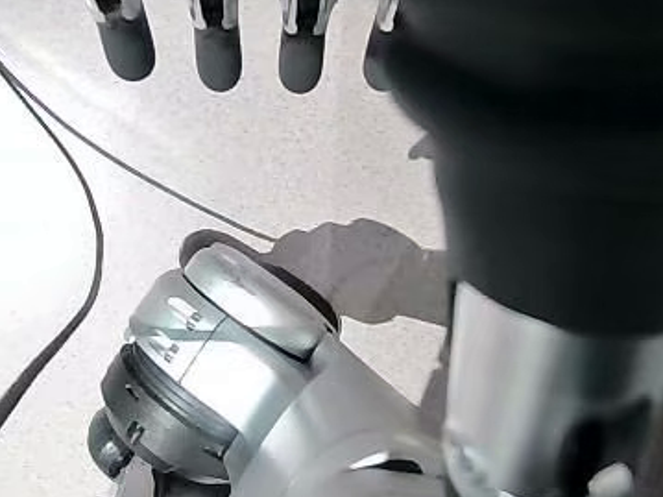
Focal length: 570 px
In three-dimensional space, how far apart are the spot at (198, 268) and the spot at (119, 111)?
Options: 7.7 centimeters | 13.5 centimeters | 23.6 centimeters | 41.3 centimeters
41.3 centimeters
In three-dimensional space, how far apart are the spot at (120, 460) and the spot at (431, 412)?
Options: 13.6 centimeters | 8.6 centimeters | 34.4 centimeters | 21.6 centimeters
34.4 centimeters
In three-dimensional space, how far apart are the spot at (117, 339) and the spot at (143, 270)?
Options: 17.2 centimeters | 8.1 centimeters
8.1 centimeters
